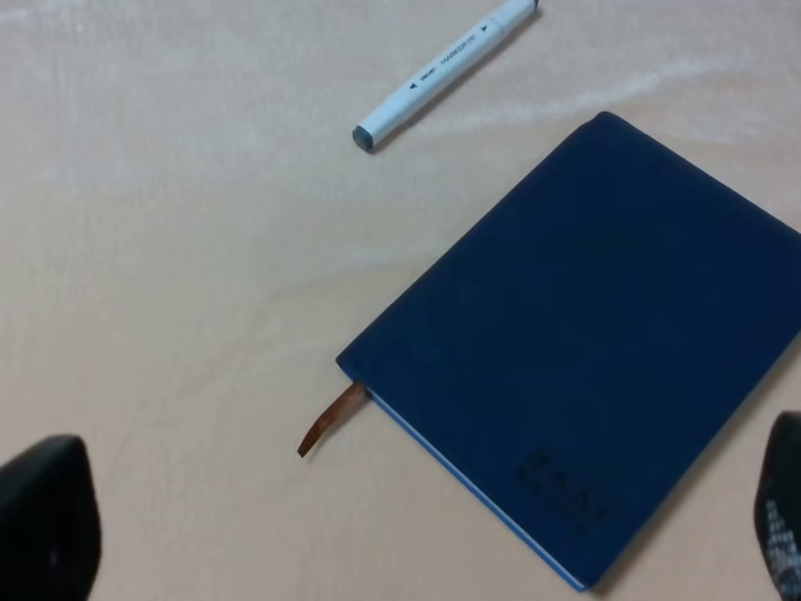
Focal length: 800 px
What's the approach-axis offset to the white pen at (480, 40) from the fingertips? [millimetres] The white pen at (480, 40) is 388 mm ahead.
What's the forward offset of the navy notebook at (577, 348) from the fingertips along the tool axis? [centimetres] 24.0 cm ahead.
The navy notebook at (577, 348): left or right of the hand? Right, no doubt.
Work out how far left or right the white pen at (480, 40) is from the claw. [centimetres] Just about 4.9 cm right.
